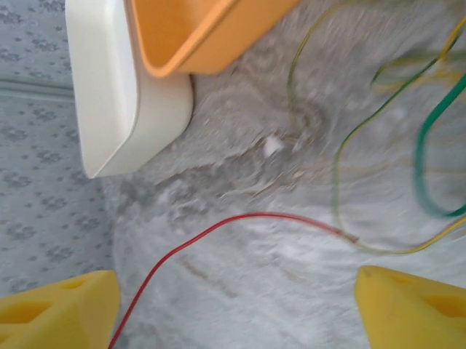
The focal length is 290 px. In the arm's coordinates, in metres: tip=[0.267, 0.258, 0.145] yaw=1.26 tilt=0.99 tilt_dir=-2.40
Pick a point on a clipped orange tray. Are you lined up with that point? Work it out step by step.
Clipped orange tray: at (175, 40)
Going straight down, the gripper lands at: (404, 227)
Gap right in the picture ≈ -0.199 m
Gap up in the picture ≈ 0.174 m
Picture right, in the arm's axes = (cos(yaw), sin(yaw)) = (cos(1.26), sin(1.26)) = (0.306, 0.952)
Picture up, in the arm's axes = (-sin(yaw), cos(yaw)) = (-0.952, 0.306)
Move = gap right × picture right + gap up × picture up = -0.199 × (0.306, 0.952) + 0.174 × (-0.952, 0.306) = (-0.227, -0.136) m
Goal = tip + move = (0.267, 0.258) + (-0.227, -0.136) = (0.040, 0.122) m
Distance to move = √((-0.227)² + (-0.136)²) = 0.265 m
Lined up (within 0.02 m)? 0.265 ≥ 0.02, so no
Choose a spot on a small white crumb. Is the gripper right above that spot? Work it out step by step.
Small white crumb: at (272, 145)
Going straight down, the gripper lands at: (404, 227)
Gap right in the picture ≈ -0.105 m
Gap up in the picture ≈ 0.058 m
Picture right, in the arm's axes = (cos(yaw), sin(yaw)) = (cos(1.26), sin(1.26)) = (0.306, 0.952)
Picture up, in the arm's axes = (-sin(yaw), cos(yaw)) = (-0.952, 0.306)
Move = gap right × picture right + gap up × picture up = -0.105 × (0.306, 0.952) + 0.058 × (-0.952, 0.306) = (-0.087, -0.082) m
Goal = tip + move = (0.267, 0.258) + (-0.087, -0.082) = (0.180, 0.176) m
Distance to move = √((-0.087)² + (-0.082)²) = 0.120 m
Lined up (within 0.02 m)? 0.120 ≥ 0.02, so no
